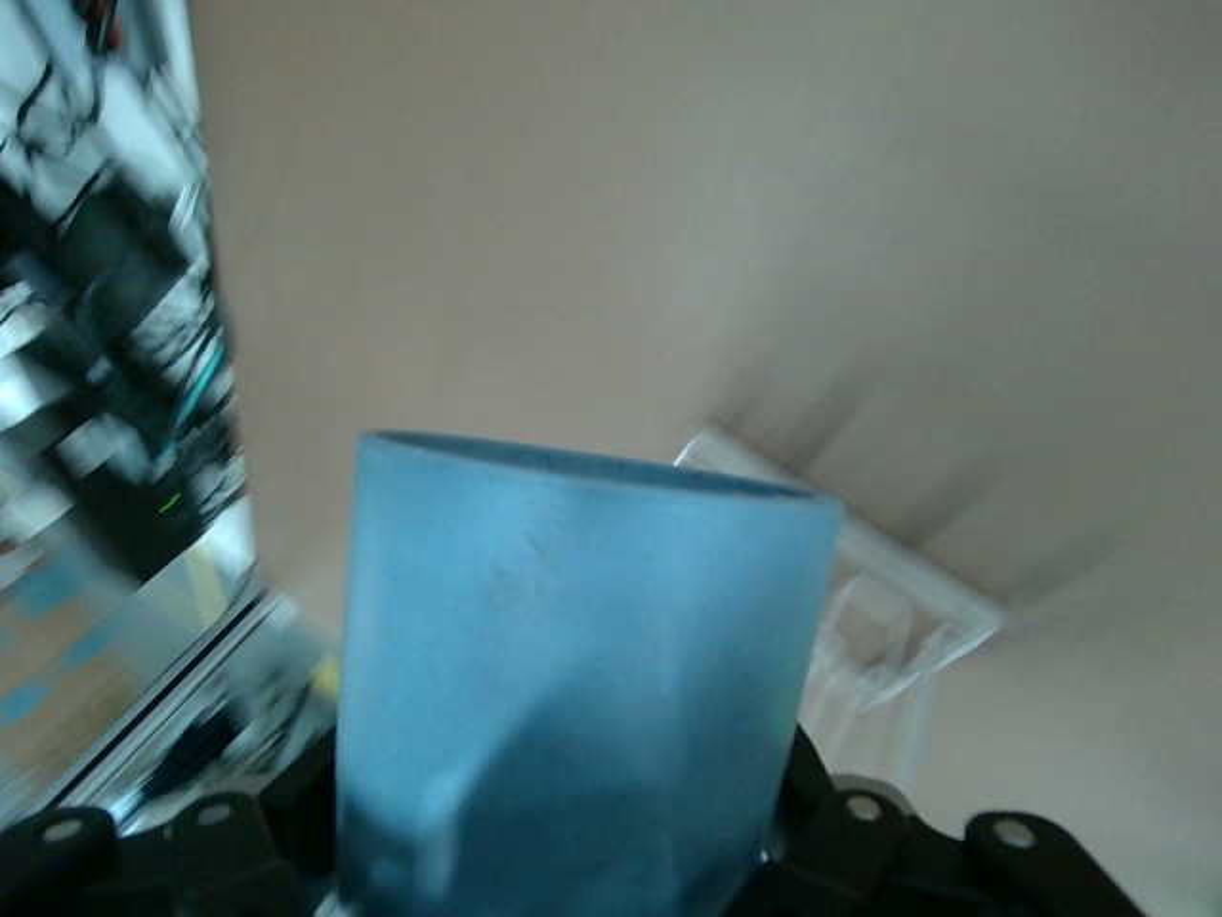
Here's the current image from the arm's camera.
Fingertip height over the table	0.291 m.
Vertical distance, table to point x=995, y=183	0.000 m.
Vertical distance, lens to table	0.355 m.
